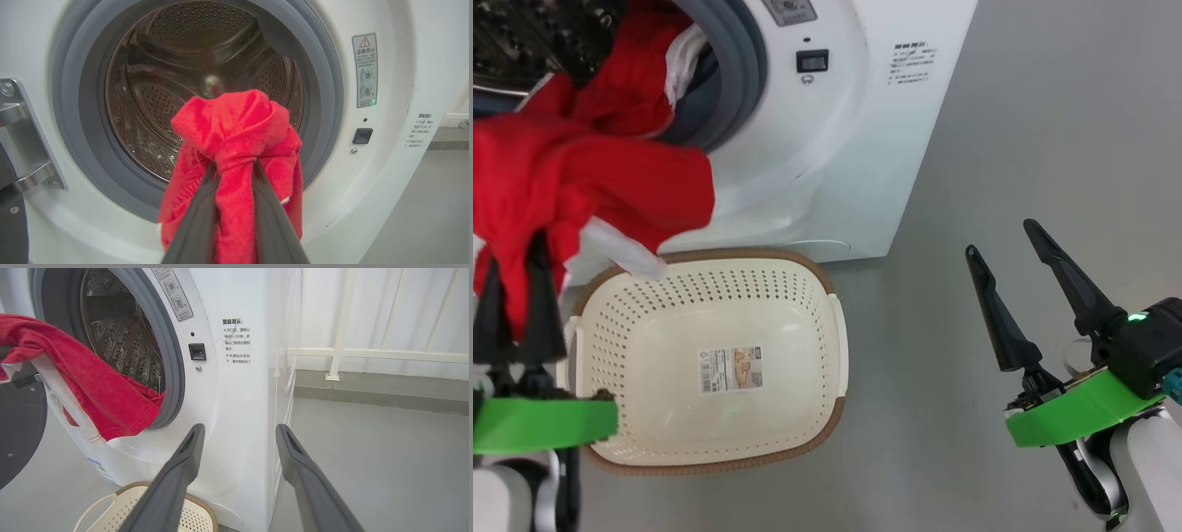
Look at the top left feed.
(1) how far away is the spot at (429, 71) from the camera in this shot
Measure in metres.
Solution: 0.181 metres
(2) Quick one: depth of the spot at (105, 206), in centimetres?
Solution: 25.4 centimetres
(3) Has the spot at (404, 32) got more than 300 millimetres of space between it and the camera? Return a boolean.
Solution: false
